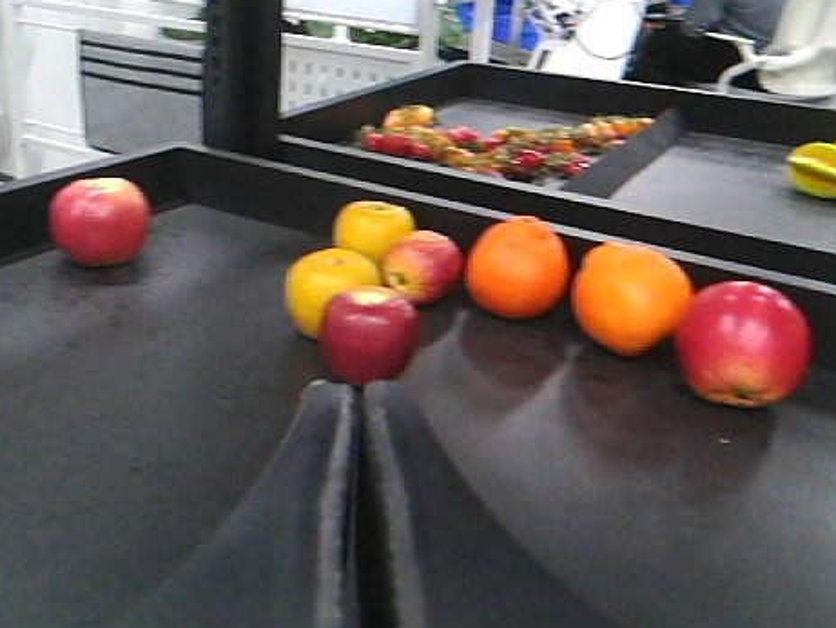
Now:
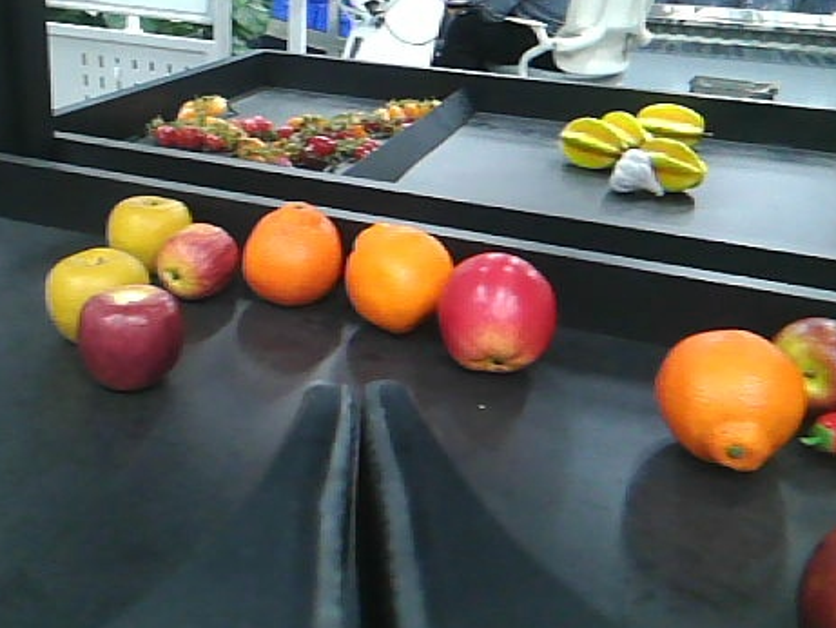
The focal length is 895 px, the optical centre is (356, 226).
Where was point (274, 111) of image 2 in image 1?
[477, 123]
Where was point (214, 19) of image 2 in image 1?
[422, 30]
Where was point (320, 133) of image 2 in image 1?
[527, 146]
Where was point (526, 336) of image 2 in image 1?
[779, 372]
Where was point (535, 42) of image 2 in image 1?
[739, 60]
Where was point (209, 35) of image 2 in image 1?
[415, 45]
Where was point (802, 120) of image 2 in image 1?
out of view
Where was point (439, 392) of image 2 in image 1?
[676, 421]
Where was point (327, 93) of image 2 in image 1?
[528, 106]
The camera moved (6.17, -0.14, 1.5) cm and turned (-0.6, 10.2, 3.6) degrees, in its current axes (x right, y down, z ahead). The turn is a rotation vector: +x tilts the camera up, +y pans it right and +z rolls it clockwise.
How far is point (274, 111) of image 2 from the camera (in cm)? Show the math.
Match in image 1: (477, 123)
Lens distortion: small
With the camera's turn undone = (477, 123) rotated by (0.6, -10.2, -3.6) degrees = (310, 112)
Disparity in x = 310 - 274 = 36 px
Pixels from centre = 310 - 356 = -46 px
Depth = (focal length * move right - pixels from centre * move ahead) / disparity = (895 * 6.17 - (-46) * 1.5) / 36 = (5522.15 - (-69)) / 36 = 5591.15 / 36 = 155.3 cm
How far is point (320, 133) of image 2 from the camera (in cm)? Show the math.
Match in image 1: (527, 146)
Lens distortion: small
With the camera's turn undone = (527, 146) rotated by (0.6, -10.2, -3.6) degrees = (360, 133)
Disparity in x = 360 - 320 = 40 px
Pixels from centre = 360 - 356 = 4 px
Depth = (focal length * move right - pixels from centre * move ahead) / disparity = (895 * 6.17 - 4 * 1.5) / 40 = (5522.15 - 6) / 40 = 5516.15 / 40 = 137.9 cm
